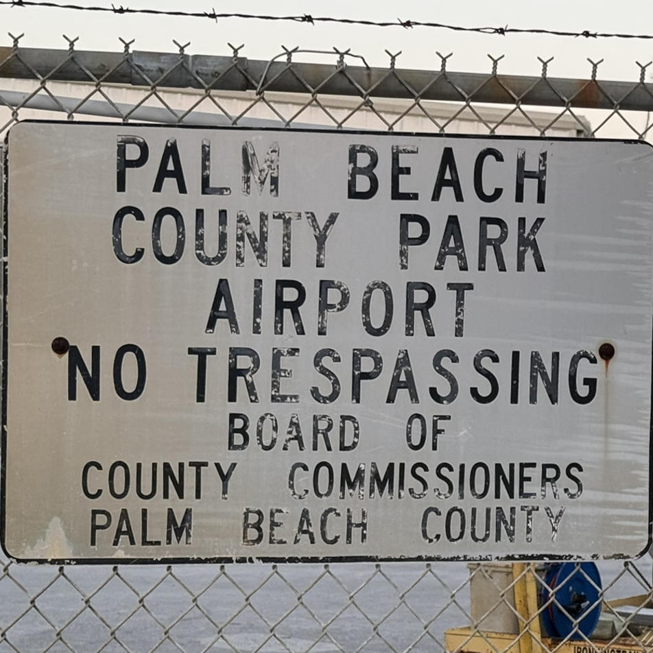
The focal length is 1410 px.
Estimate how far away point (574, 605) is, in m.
4.969
